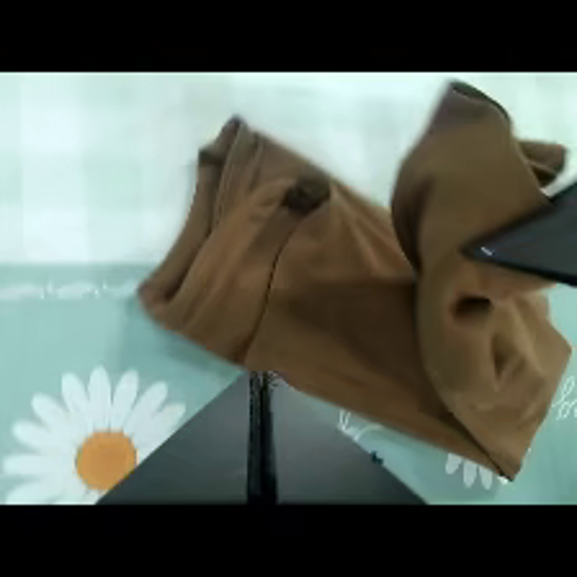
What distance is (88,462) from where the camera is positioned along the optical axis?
1.245 feet

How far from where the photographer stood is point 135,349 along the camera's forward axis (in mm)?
406

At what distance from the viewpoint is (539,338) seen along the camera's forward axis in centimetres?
54.9

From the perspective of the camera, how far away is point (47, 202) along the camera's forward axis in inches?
15.89

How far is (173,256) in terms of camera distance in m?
0.430

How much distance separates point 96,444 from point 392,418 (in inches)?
8.81

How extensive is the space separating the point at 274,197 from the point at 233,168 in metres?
0.037

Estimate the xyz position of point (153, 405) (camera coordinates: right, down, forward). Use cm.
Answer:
(-7.6, 7.0, 40.4)

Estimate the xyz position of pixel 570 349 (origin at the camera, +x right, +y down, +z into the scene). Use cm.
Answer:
(27.7, 4.6, 56.8)

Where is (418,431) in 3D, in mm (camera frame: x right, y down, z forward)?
(117, 104, 485)

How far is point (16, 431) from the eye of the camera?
36.6 cm

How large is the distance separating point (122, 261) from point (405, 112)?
29.9cm

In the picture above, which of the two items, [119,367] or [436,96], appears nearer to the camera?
[119,367]

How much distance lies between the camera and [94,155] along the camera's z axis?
425 mm

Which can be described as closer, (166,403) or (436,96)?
(166,403)

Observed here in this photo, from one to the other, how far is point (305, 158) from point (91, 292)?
19.9 centimetres

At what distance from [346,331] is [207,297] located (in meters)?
0.112

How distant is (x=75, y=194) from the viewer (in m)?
0.413

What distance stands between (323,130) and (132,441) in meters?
0.292

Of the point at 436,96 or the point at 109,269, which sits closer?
the point at 109,269

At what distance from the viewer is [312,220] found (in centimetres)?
47.6
